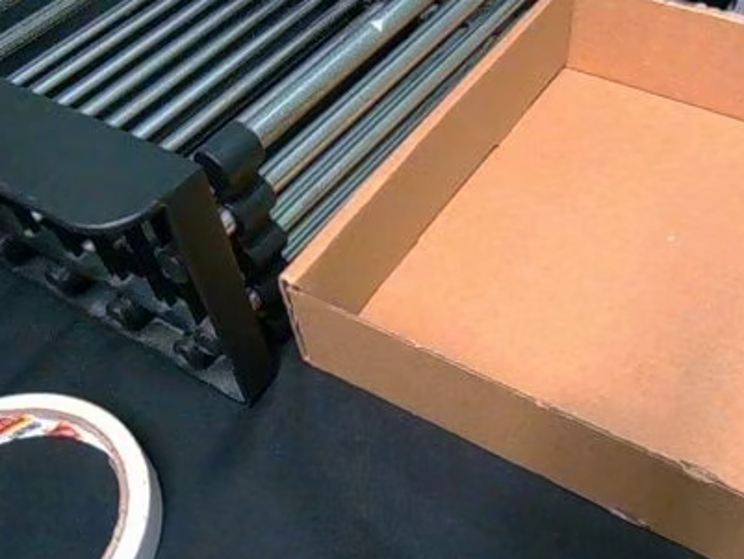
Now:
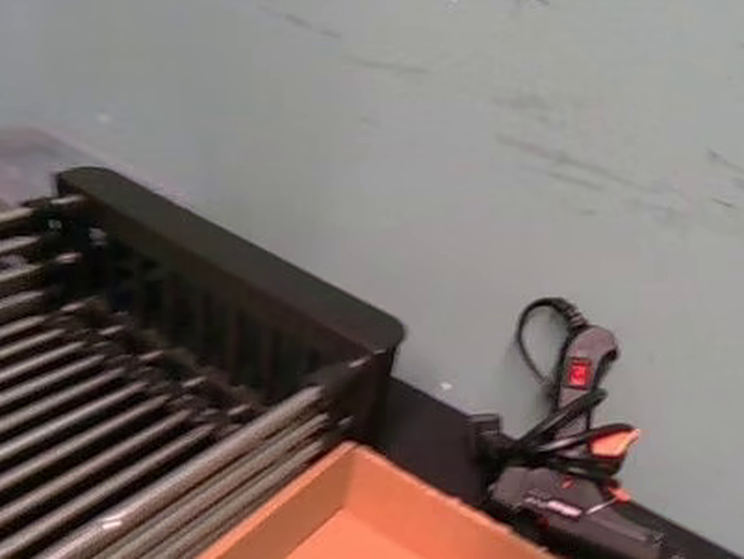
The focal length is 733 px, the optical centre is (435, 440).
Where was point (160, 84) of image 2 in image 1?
out of view
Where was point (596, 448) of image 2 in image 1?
out of view
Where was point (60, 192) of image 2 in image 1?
out of view
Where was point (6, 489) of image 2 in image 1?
[243, 94]
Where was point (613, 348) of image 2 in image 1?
out of view
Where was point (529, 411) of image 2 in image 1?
out of view
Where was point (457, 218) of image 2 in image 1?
out of view
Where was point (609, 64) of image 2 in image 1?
out of view
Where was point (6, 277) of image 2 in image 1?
out of view
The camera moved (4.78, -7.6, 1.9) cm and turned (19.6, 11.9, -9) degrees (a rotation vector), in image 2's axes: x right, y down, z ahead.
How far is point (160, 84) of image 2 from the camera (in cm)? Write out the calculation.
In image 1: out of view, so can't triangulate
Depth by eye ≈ 45.3 cm
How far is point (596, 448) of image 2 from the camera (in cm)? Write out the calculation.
In image 1: out of view, so can't triangulate
Depth by eye ≈ 35.6 cm
